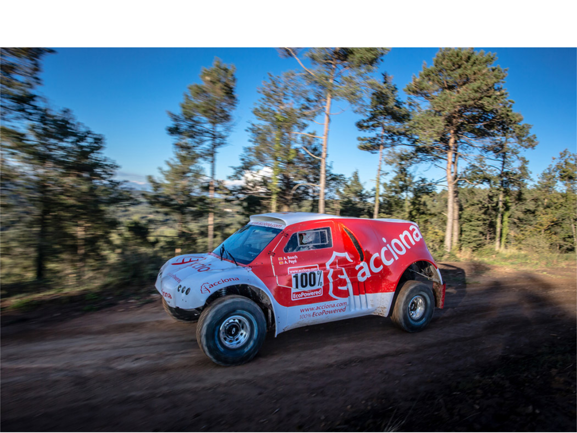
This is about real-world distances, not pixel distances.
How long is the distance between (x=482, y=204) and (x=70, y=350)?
91.9ft

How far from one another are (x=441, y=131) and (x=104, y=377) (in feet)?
62.9

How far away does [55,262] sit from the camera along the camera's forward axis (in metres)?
8.29

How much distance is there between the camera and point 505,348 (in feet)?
16.9

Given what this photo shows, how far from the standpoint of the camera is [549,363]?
14.7 feet

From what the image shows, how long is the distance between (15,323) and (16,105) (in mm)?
5216

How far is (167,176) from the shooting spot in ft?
41.0

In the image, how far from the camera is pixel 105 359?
4425 mm

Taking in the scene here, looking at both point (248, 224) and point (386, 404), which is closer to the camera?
point (386, 404)

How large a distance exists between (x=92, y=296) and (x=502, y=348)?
322 inches

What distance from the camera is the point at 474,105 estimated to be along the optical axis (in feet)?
59.6

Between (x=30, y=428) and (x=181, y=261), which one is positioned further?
(x=181, y=261)

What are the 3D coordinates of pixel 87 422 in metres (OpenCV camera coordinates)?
(-1.94, 1.98, 3.10)

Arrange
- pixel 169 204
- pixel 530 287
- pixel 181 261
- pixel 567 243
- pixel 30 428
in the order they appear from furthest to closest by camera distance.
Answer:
pixel 567 243 → pixel 169 204 → pixel 530 287 → pixel 181 261 → pixel 30 428

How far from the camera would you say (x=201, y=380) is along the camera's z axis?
13.0ft

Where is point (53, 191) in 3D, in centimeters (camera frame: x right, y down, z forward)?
(-590, -62, 807)

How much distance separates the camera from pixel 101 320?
238 inches

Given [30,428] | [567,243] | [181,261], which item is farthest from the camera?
[567,243]

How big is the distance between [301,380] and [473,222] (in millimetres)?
25289

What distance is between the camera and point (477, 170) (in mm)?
20083

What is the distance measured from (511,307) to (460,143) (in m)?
15.7

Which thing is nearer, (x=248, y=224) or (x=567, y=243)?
(x=248, y=224)

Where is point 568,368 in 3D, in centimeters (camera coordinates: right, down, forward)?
(378, 205, 433)
